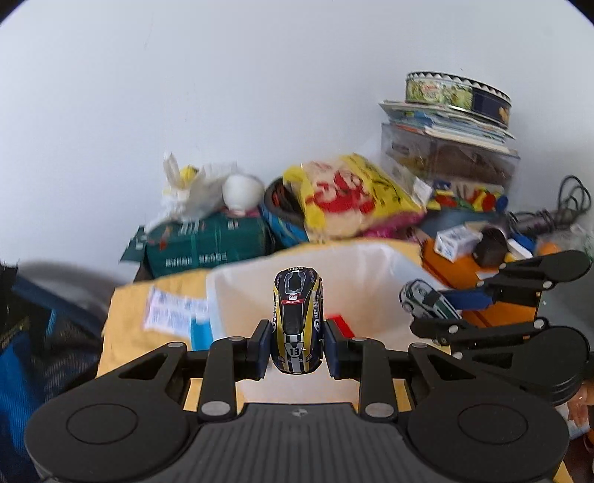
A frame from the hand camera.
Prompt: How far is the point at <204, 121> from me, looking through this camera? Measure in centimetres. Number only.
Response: 58.1

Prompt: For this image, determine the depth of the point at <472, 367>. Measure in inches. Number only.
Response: 2.9

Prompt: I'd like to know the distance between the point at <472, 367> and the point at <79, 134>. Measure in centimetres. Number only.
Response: 83.2

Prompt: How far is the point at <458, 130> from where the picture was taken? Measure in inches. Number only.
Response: 16.6

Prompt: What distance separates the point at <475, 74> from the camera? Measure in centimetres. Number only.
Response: 61.3

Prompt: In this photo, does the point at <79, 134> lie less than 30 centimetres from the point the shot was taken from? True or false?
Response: False

